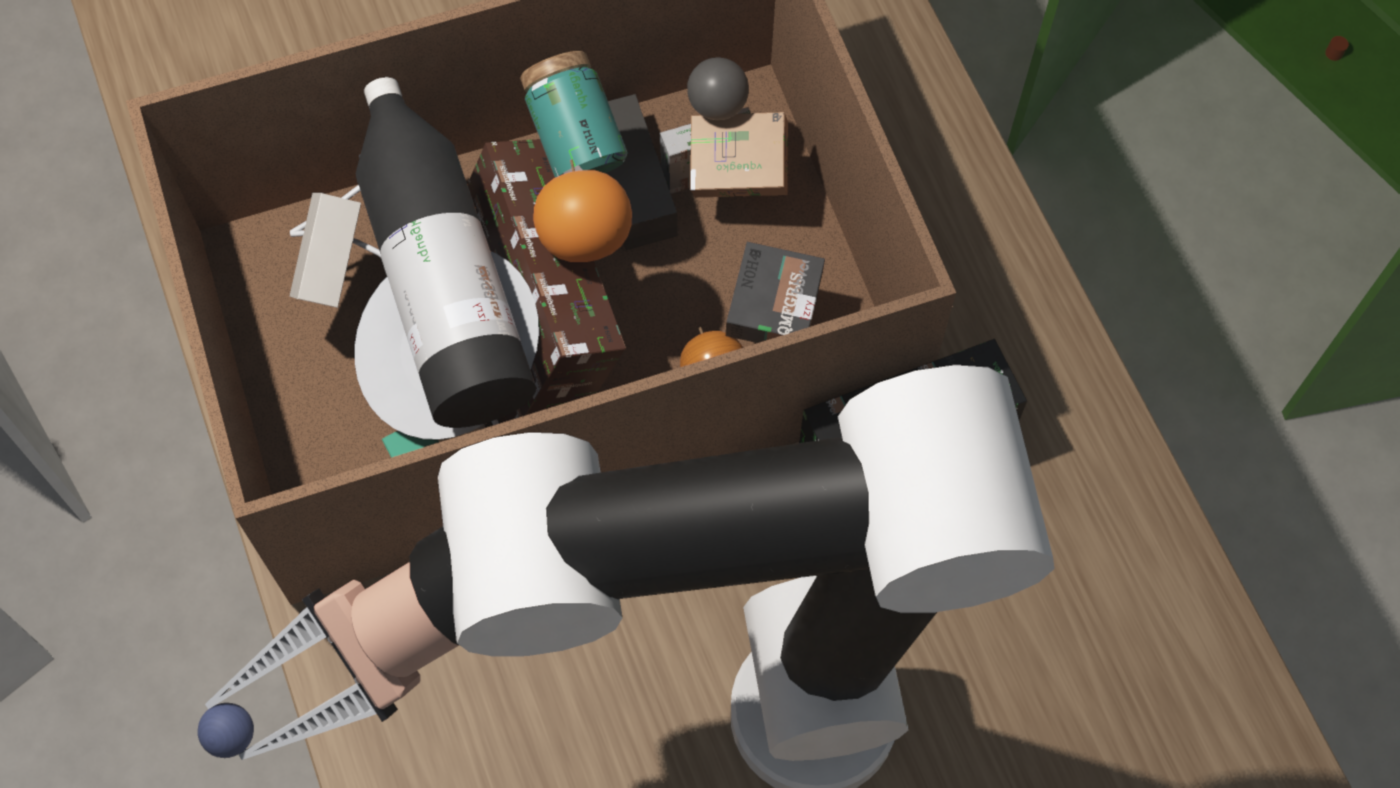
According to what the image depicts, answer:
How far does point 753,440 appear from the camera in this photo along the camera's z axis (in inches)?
66.21

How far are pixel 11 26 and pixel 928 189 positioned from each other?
1.784m

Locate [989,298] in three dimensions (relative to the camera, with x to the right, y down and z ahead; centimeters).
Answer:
(27.3, -9.0, 178.4)

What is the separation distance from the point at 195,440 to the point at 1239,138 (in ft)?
5.354

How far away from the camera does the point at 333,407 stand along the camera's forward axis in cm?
173.2

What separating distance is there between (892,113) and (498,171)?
43.7 cm

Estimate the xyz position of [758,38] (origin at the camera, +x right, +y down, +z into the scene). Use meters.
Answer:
(0.057, -0.345, 1.836)

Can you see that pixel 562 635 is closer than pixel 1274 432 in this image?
Yes

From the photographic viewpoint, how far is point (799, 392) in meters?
1.617

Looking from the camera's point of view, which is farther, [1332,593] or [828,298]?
[1332,593]

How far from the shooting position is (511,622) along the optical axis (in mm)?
1215

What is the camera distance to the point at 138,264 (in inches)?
110.73

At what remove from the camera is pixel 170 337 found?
2764mm

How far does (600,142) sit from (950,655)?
53.7 cm

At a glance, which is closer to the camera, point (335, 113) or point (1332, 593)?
point (335, 113)

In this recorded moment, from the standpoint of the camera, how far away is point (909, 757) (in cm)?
160.6

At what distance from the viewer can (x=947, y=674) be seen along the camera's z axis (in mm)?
1636
